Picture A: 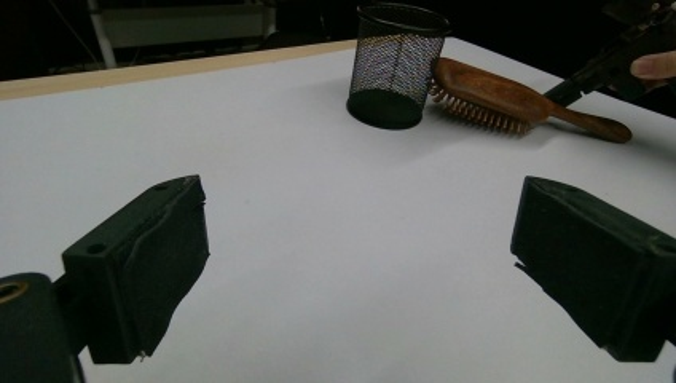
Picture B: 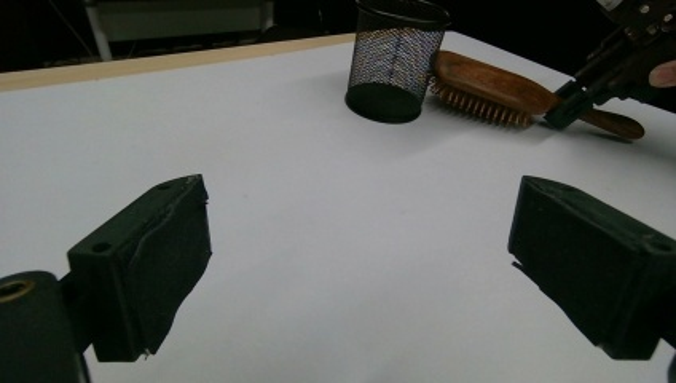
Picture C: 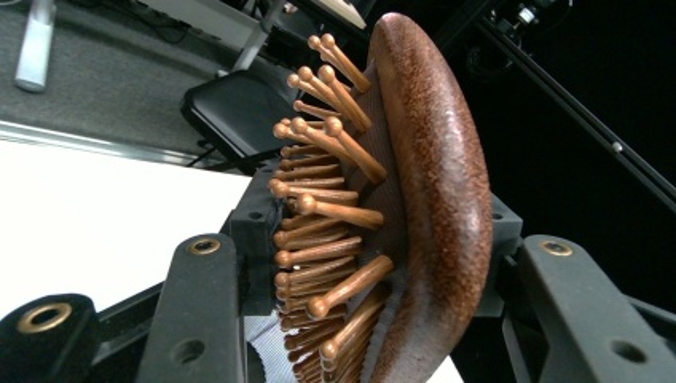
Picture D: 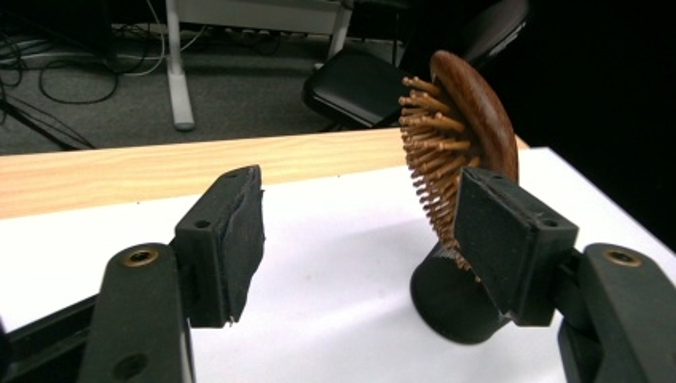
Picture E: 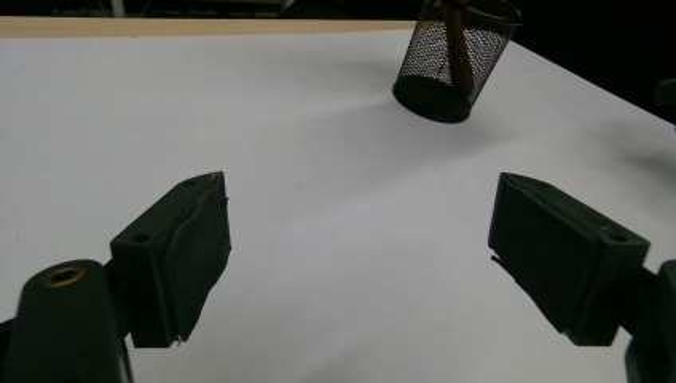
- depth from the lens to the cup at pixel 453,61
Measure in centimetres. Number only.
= 29.7
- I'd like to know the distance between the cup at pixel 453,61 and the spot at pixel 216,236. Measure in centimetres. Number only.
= 27.4
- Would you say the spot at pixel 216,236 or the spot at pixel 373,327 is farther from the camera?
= spot at pixel 373,327
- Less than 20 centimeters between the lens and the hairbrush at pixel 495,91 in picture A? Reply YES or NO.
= NO
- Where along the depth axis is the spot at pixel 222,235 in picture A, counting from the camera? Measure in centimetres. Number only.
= 22.0
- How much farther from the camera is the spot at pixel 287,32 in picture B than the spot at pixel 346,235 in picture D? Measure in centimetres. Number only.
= 83.1
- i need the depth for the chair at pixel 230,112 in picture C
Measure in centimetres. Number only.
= 95.7
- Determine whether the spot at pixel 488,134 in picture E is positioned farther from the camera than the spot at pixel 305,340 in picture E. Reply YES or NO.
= YES
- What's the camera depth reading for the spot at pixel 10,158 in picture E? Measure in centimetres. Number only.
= 18.7
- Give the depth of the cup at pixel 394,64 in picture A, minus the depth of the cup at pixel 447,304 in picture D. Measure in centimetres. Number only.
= 4.4
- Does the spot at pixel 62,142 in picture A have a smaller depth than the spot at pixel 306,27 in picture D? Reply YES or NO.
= YES
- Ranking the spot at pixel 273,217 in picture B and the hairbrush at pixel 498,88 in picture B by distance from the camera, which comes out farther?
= hairbrush at pixel 498,88 in picture B
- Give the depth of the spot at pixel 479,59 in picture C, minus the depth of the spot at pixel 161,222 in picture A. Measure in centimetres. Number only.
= 113.4
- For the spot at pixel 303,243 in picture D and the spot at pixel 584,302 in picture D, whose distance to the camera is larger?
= spot at pixel 303,243 in picture D
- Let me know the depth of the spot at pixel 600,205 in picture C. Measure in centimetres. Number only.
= 95.1
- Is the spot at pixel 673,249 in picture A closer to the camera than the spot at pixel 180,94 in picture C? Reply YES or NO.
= YES
